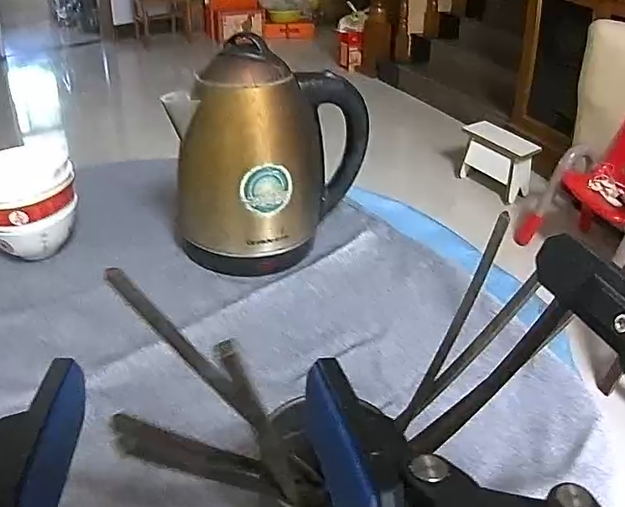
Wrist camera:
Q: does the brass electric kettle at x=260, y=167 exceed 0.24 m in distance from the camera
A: Yes
